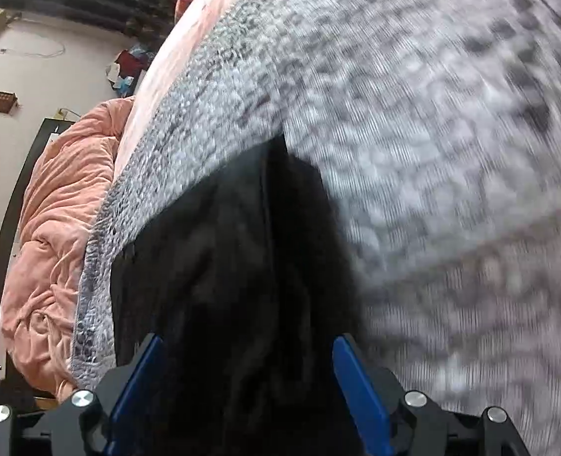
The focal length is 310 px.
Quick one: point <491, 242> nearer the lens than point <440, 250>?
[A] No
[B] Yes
B
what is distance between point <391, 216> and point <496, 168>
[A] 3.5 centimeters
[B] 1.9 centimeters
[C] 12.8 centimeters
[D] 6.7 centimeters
D
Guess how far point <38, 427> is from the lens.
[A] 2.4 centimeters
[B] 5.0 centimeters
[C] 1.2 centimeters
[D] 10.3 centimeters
B
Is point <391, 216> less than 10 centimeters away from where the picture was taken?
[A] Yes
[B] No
B
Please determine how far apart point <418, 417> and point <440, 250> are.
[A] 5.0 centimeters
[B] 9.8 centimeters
B
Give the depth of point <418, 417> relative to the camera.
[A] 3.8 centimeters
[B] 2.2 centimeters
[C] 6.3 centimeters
C
